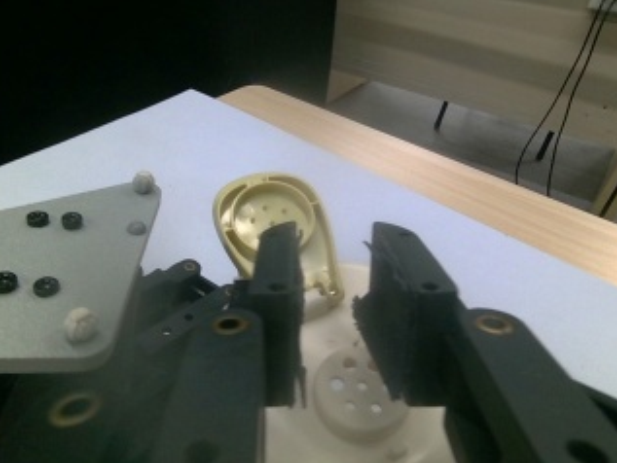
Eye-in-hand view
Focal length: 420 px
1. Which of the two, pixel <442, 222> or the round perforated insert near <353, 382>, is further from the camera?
pixel <442, 222>
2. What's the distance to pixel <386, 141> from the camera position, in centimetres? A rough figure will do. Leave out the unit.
47
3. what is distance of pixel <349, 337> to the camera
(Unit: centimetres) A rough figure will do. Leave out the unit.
10
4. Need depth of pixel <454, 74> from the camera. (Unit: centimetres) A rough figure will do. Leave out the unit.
137
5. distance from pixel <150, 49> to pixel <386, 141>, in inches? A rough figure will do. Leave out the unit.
21
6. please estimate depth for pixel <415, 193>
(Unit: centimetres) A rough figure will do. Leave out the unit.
36
